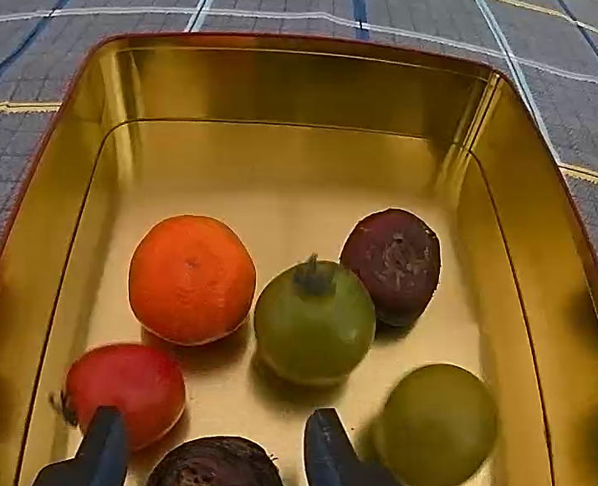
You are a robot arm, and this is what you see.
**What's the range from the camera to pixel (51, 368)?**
about 6.0in

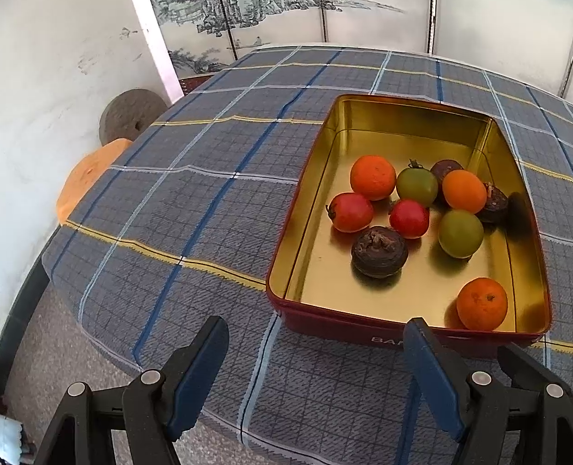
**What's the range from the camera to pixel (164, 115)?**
about 17.3in

